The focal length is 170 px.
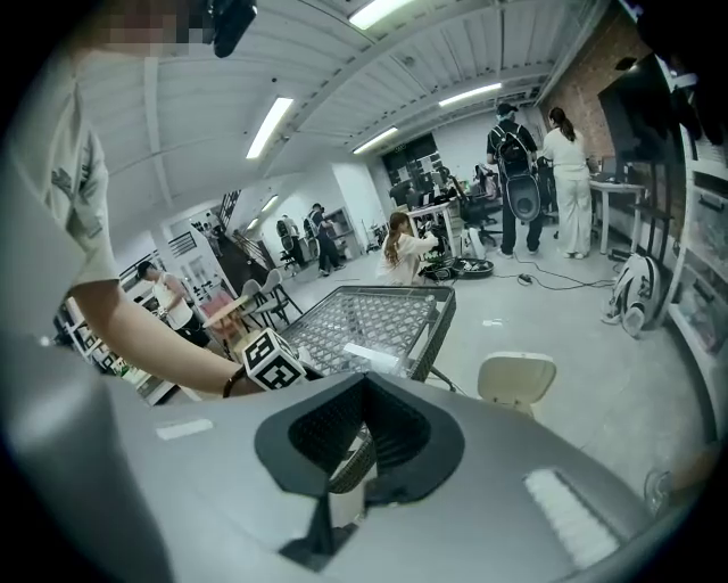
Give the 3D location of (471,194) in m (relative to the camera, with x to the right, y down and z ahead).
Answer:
(1.948, -1.792, 2.695)

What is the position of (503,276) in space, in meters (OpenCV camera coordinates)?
(1.331, -0.134, 1.429)

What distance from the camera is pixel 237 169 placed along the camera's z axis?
2.415 metres

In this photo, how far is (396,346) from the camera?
43.1cm

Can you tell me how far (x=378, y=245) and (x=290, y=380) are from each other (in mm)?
4068

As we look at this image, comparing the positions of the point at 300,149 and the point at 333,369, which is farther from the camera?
the point at 300,149

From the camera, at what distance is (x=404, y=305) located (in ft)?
1.882

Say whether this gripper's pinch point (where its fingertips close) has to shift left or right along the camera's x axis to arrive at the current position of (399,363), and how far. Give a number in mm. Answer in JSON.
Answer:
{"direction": "right", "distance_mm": 83}

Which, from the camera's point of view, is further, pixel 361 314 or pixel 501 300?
pixel 501 300

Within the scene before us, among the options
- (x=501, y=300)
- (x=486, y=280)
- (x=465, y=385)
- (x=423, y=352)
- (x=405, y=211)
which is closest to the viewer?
(x=423, y=352)

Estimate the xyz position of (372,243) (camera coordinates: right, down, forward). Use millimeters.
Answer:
(127, -1161, 4191)

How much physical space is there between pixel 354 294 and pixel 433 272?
4.398 ft

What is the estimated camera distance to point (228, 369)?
0.718 feet

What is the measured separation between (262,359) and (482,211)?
2707 mm

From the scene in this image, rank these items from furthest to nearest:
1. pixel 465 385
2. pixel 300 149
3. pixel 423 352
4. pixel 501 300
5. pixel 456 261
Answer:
pixel 300 149, pixel 456 261, pixel 501 300, pixel 465 385, pixel 423 352

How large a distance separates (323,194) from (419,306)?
13.819 feet

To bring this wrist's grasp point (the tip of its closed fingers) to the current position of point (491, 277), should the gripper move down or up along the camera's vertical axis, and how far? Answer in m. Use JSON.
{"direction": "up", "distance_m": 0.178}

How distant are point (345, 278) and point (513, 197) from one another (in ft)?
9.093

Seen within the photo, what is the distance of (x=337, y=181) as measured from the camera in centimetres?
346.8

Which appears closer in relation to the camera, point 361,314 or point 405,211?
point 361,314

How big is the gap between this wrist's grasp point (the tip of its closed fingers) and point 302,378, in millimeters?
187

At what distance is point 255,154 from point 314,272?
2.828 metres

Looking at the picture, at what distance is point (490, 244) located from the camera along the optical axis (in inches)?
82.02

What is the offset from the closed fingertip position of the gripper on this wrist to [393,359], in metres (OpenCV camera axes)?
(0.069, 0.117, 0.294)

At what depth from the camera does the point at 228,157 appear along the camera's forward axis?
6.337 feet

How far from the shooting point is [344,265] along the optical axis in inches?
157.95

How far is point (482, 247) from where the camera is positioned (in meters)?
1.739
